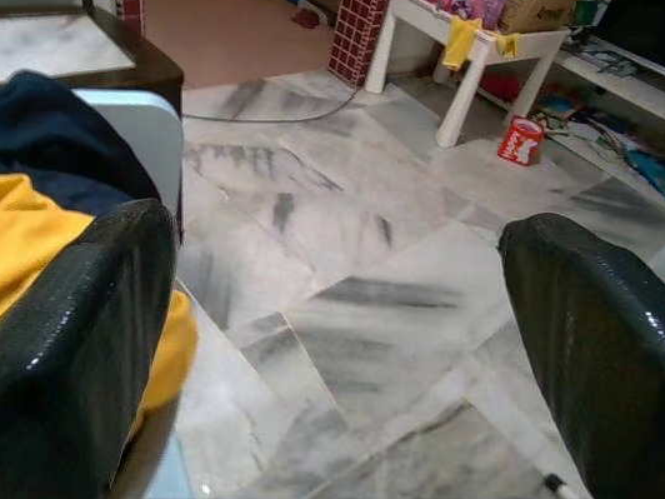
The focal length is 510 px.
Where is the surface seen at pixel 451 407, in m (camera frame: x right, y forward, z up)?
(0.240, 1.049, -0.318)

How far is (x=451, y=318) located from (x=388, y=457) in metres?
0.394

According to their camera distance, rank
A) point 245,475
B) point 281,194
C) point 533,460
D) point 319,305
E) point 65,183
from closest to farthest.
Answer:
point 65,183 → point 245,475 → point 533,460 → point 319,305 → point 281,194

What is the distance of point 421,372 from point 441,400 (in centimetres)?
7.1

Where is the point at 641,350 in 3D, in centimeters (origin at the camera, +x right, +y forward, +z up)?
(3.8, 6.4, -1.2)

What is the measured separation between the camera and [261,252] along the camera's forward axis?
4.091ft

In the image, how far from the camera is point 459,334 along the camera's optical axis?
3.898 feet

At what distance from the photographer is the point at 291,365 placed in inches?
40.82

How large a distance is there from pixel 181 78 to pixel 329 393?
0.667 metres

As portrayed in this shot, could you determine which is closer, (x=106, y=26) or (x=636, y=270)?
(x=636, y=270)

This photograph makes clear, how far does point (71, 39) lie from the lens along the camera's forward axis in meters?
0.952

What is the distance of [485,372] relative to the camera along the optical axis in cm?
112.7

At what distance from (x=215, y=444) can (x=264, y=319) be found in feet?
0.946

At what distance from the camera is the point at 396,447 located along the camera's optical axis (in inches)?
37.92

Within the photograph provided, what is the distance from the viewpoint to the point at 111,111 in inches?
16.92

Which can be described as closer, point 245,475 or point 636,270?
point 636,270

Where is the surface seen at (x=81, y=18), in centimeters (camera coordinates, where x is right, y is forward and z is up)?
(-53.1, 103.4, 48.9)

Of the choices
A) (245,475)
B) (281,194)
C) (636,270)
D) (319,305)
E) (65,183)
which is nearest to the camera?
(636,270)

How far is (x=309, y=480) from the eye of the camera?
2.905 ft

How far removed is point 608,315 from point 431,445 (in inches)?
39.00

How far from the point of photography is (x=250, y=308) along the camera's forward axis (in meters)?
1.117

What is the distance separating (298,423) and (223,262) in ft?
1.399

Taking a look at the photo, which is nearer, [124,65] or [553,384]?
[553,384]
